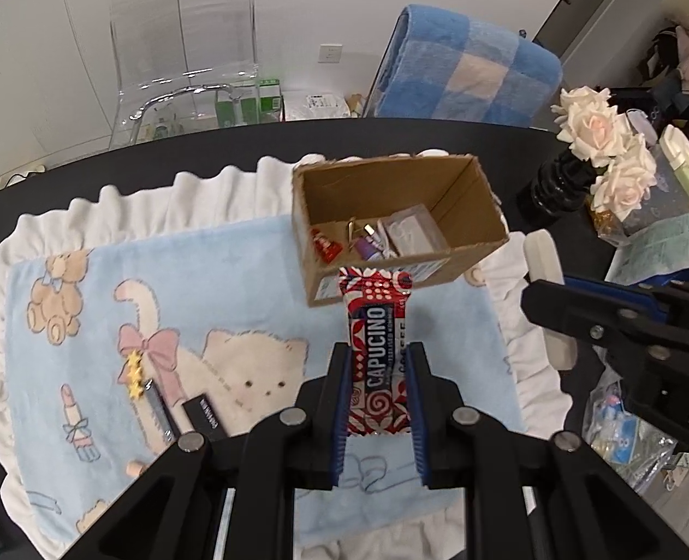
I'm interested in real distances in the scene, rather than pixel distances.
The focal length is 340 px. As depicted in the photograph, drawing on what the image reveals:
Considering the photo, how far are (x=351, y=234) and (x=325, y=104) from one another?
0.96 meters

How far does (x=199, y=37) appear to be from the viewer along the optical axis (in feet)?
2.62

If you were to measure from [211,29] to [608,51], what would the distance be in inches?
91.40

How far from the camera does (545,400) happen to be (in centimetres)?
34.6

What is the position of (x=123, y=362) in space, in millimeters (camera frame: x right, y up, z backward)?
(-242, -91, -300)

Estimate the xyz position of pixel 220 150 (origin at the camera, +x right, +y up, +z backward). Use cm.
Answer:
(-17.0, 17.1, -40.7)

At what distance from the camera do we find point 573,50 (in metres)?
1.57

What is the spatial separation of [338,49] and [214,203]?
0.95 meters

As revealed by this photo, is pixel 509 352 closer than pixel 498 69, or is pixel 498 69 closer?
pixel 509 352

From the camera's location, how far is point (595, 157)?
28.4 cm

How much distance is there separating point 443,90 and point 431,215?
0.38 m

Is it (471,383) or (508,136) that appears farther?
(508,136)

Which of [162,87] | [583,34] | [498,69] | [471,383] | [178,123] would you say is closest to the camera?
[471,383]

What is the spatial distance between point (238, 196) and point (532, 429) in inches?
18.01

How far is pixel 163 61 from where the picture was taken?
83.8cm

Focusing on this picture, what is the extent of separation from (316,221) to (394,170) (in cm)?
11.1

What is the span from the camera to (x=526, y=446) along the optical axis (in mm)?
64

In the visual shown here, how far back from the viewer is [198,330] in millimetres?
326

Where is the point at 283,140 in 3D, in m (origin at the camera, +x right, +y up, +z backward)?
(-0.087, 0.190, -0.427)

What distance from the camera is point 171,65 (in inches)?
34.15

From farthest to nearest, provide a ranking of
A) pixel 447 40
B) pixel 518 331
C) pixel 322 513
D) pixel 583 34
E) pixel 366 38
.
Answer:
pixel 583 34 > pixel 366 38 > pixel 447 40 > pixel 518 331 > pixel 322 513

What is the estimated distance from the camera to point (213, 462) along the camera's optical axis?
0.07 metres

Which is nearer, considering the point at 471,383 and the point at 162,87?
the point at 471,383
